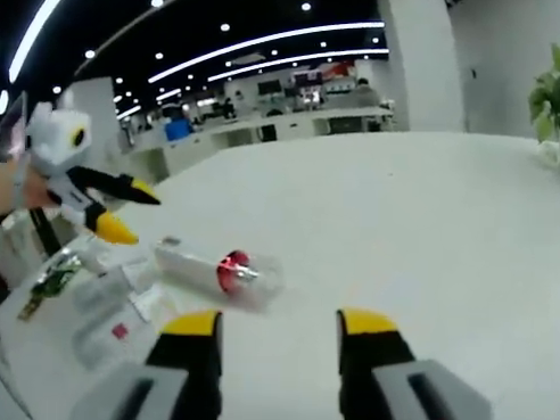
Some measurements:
<question>Work out how much farther the spot at x=197, y=84 lies from the camera than the spot at x=252, y=139 does.</question>
<answer>~1.13 m.</answer>
<question>Which one is closer to the lens, the spot at x=330, y=62 or the spot at x=455, y=49, in this image?</question>
<answer>The spot at x=455, y=49.</answer>
<question>Depth check: which is nearer the camera, the spot at x=214, y=271 or the spot at x=463, y=79?</question>
<answer>The spot at x=214, y=271.</answer>
<question>So how far away from us is the spot at x=274, y=51 in this picture?</question>
<answer>~4.19 m.</answer>
<question>Distance between the spot at x=463, y=79 and the spot at x=197, y=84 please</question>
<answer>~4.99 m.</answer>
